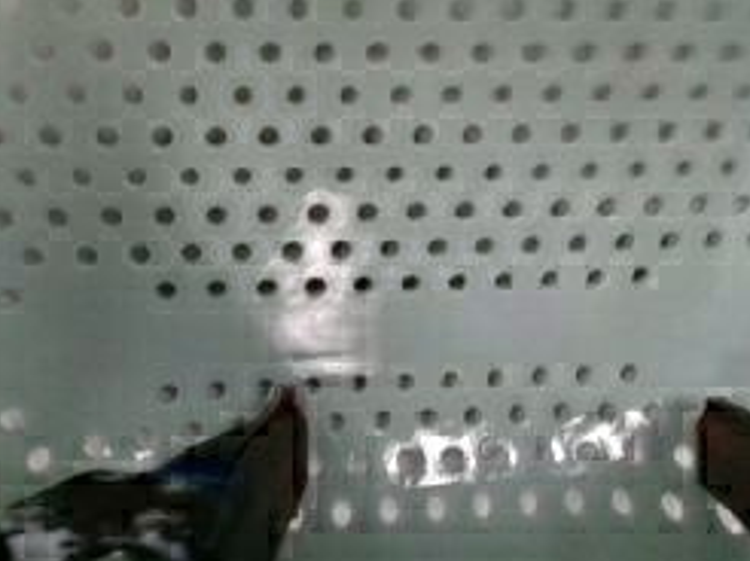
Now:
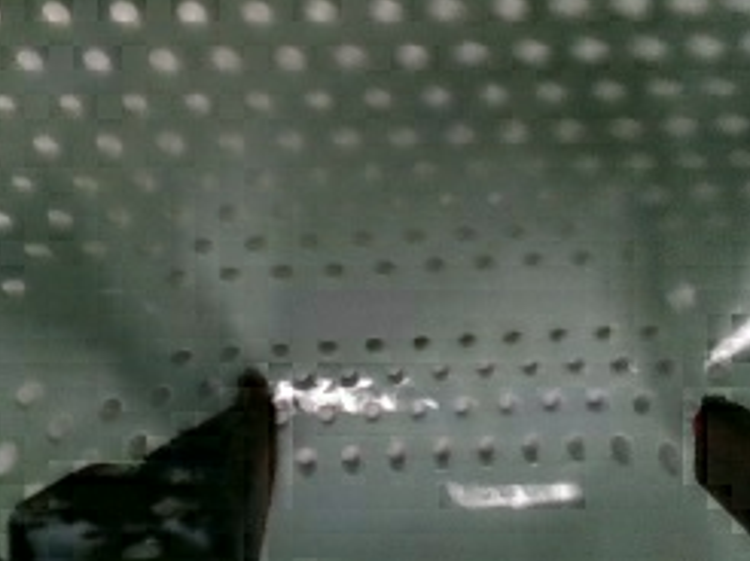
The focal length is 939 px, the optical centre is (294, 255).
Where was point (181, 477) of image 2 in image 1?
on the gripper
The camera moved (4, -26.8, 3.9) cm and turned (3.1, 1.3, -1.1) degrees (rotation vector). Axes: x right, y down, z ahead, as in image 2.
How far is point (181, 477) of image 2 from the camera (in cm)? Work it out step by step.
In image 1: it moves with the camera, so can't triangulate
Depth by eye ~ 12.4 cm
